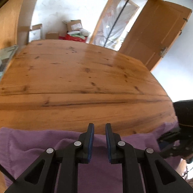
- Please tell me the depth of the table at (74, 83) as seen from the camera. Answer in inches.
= 9.4
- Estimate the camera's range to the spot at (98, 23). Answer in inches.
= 41.8
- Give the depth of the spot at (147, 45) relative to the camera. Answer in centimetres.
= 115.7
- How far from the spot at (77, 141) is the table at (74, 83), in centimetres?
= 18.2
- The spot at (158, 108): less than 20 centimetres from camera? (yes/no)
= no
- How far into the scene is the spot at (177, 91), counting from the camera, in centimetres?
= 98.7
